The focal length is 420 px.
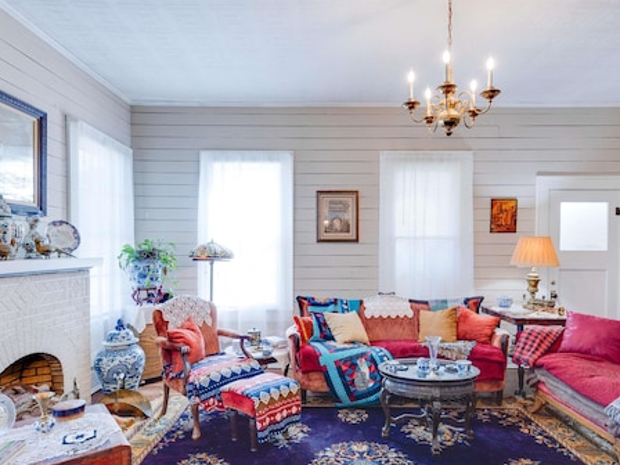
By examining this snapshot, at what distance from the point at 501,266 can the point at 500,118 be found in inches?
68.6

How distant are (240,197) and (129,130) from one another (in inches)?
58.6

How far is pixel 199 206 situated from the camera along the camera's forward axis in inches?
194

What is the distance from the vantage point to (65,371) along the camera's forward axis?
3088 mm

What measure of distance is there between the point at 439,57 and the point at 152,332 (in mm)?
3773

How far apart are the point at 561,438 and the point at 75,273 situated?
3.81 metres

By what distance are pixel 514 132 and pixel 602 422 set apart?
3.40 meters

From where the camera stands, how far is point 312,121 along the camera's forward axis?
502 centimetres

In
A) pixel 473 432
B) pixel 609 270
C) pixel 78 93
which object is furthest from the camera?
pixel 609 270

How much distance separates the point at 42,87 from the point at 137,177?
1.62 meters

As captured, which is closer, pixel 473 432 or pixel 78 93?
pixel 473 432

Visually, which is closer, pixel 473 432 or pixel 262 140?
pixel 473 432

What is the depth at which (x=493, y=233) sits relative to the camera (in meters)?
4.96

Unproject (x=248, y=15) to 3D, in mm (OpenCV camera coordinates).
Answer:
(-434, -1534, 3111)

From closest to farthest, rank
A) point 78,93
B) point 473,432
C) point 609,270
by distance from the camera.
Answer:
point 473,432 → point 78,93 → point 609,270

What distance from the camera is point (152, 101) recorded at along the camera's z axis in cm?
499

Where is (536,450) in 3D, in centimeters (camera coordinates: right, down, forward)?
(154, 149, 276)

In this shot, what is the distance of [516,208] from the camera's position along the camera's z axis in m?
4.95

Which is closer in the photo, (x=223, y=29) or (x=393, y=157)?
(x=223, y=29)

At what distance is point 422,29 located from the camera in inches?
129

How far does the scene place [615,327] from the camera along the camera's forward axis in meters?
3.37

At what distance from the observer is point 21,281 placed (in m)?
2.69

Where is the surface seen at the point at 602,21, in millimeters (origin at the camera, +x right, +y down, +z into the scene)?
(2140, -1535, 3117)
